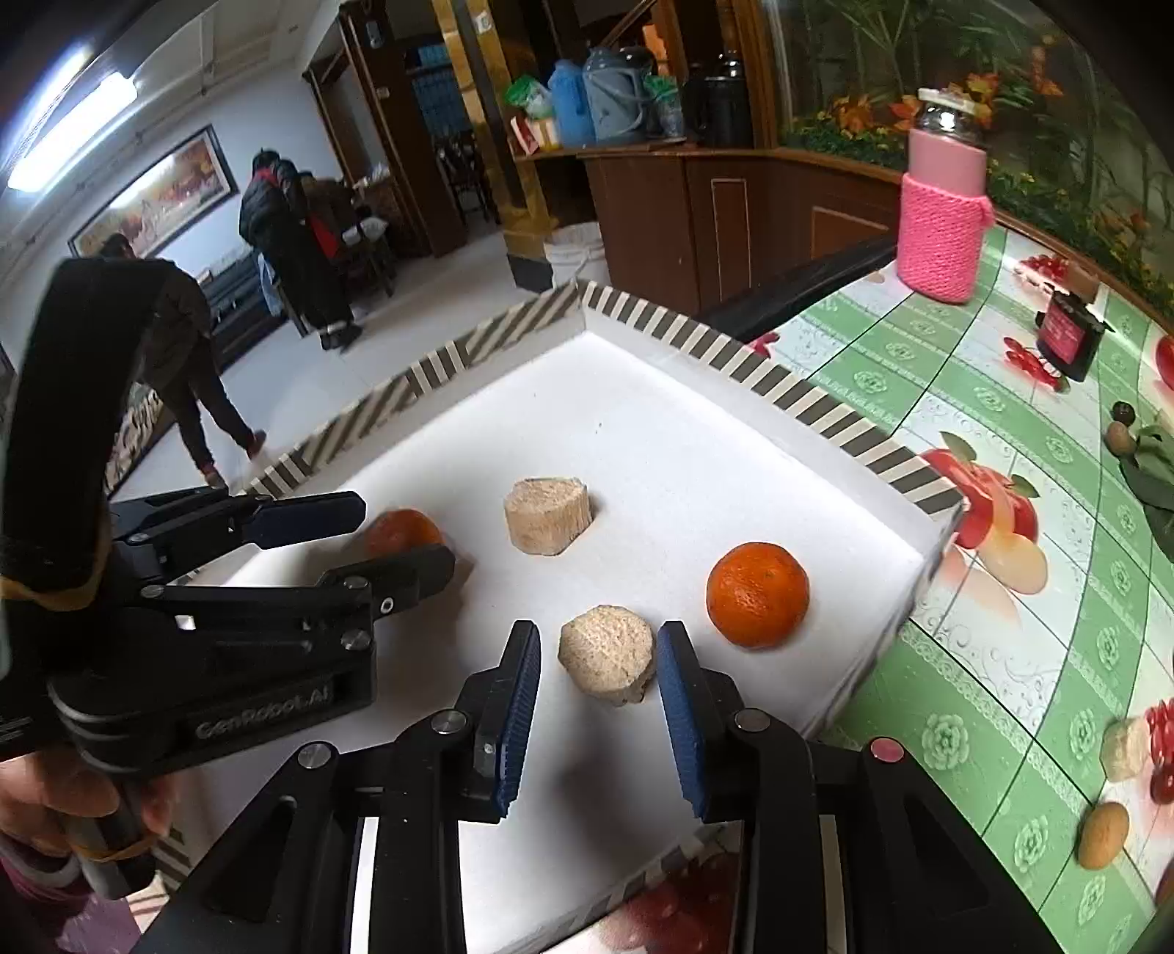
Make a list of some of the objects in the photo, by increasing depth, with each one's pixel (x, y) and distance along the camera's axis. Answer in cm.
white cardboard box: [689, 445]; 19.3 cm
white bucket: [577, 251]; 151.2 cm

